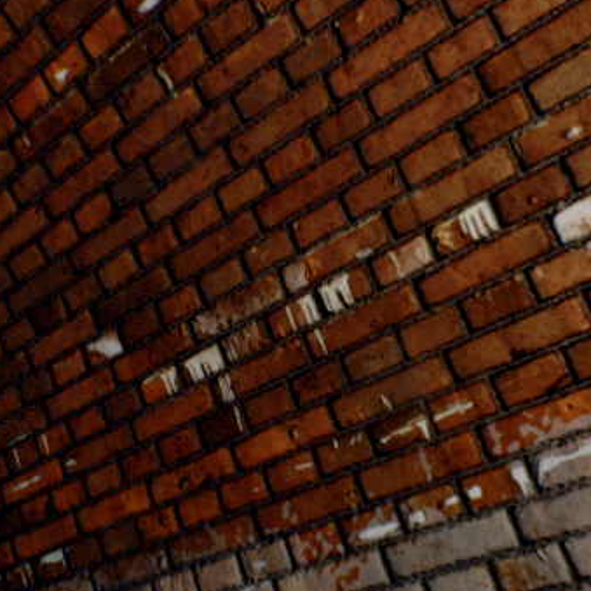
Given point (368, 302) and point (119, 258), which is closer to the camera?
point (368, 302)

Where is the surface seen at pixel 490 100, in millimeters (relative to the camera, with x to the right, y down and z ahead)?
(437, -424, 1292)

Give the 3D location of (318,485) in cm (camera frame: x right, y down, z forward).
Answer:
(6, 48, 135)

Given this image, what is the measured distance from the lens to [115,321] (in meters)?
1.71

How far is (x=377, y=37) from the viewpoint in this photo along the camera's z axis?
4.60 feet

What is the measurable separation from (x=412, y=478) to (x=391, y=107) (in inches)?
34.6

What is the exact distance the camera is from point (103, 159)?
1.71 m

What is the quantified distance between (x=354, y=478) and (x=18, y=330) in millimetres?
1245

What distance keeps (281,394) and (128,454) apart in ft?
1.81

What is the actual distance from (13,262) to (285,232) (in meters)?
0.97

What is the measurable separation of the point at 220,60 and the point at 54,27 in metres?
0.50

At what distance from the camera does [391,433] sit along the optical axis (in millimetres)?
1288

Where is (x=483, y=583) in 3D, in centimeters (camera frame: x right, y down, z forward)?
(41, 63, 113)

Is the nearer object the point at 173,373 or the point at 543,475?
the point at 543,475

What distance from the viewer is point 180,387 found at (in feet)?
5.21

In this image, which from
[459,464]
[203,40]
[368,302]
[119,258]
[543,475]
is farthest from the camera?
[119,258]

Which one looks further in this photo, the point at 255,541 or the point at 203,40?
the point at 203,40

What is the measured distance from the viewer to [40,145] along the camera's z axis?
5.82 ft

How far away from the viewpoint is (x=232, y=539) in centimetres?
144

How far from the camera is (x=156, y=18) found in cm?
159

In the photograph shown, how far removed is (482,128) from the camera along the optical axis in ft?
4.25

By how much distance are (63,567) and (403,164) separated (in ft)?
5.14

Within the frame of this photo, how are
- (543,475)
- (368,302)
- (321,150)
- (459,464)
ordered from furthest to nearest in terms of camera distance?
(321,150) > (368,302) > (459,464) > (543,475)
